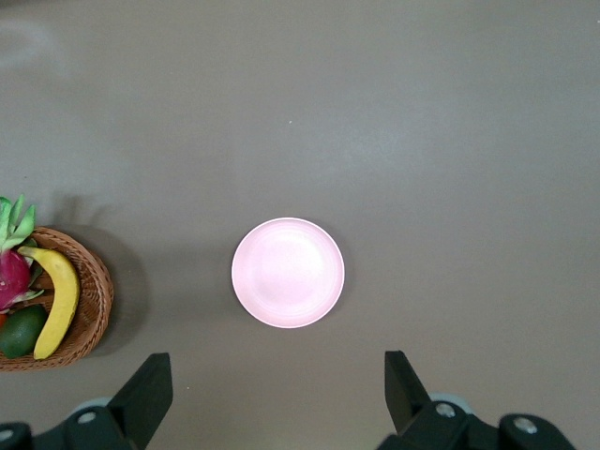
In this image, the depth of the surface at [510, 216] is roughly 26 in.
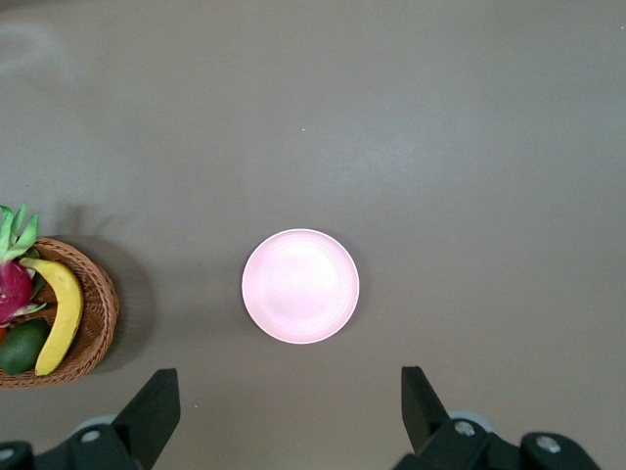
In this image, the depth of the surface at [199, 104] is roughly 25 in.
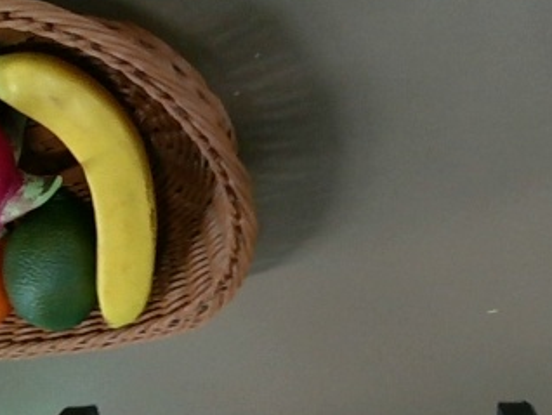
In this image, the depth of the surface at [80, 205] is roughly 18 in.
